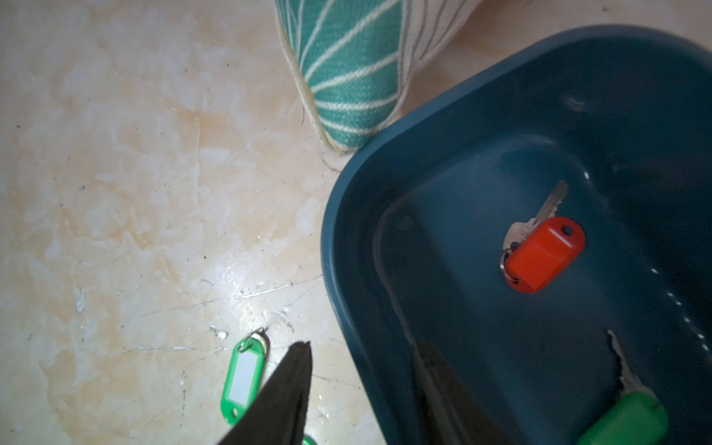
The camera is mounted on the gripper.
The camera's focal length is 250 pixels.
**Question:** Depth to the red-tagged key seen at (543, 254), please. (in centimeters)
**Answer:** 14.0cm

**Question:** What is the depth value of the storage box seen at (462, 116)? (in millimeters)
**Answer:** 118mm

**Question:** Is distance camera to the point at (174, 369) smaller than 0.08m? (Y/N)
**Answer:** N

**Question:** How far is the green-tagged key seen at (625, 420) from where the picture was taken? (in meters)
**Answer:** 0.123m

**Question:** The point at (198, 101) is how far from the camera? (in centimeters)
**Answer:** 20.3cm

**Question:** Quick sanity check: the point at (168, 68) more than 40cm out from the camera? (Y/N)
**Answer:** N

